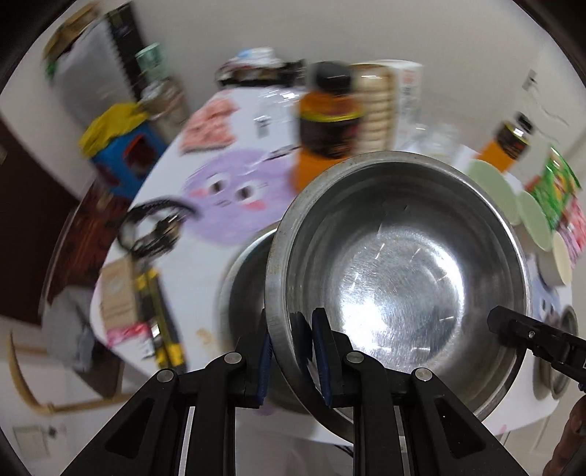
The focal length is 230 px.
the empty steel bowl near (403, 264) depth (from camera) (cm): 15.7
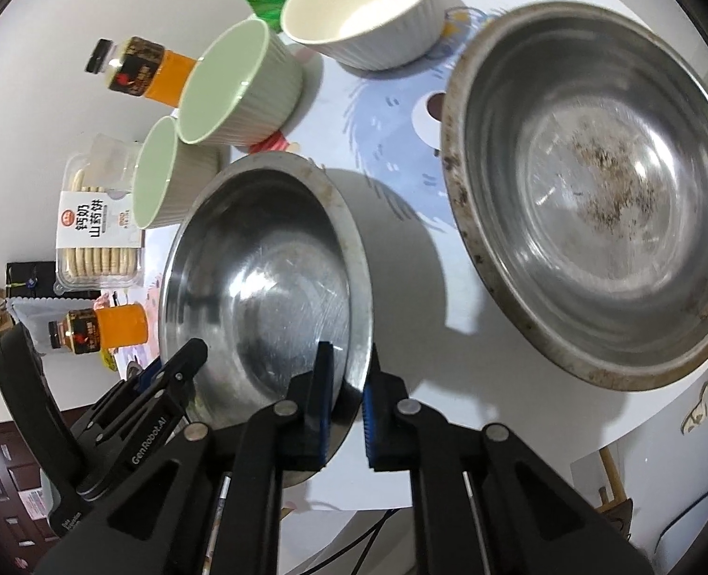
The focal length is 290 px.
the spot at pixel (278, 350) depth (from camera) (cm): 17.0
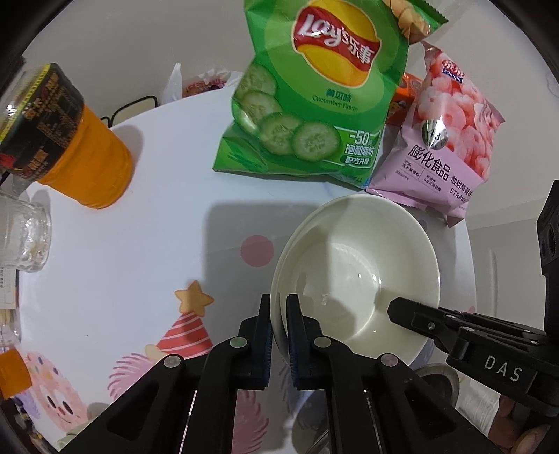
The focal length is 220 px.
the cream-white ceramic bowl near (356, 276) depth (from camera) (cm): 15.7
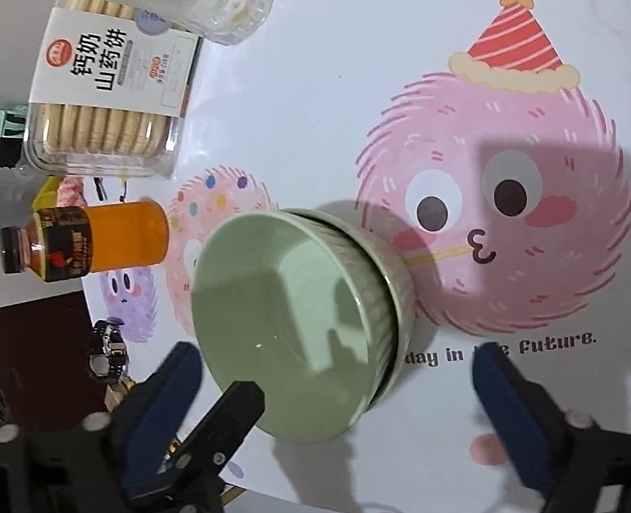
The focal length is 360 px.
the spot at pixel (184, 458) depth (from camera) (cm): 11.0
